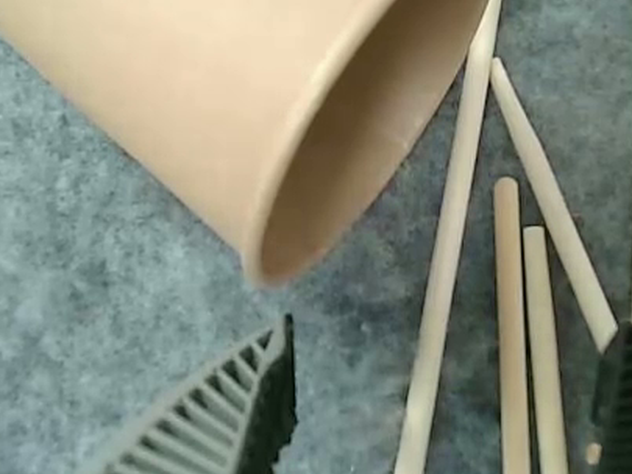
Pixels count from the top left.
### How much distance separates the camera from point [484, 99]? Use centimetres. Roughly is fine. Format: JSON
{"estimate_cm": 15}

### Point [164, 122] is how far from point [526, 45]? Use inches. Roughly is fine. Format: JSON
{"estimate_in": 4}

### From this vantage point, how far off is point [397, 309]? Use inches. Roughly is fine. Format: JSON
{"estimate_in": 6}

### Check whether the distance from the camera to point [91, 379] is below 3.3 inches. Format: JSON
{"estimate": false}

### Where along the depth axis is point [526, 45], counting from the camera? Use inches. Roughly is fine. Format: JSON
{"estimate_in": 6}

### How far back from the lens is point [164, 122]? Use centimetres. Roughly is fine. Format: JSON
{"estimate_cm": 10}

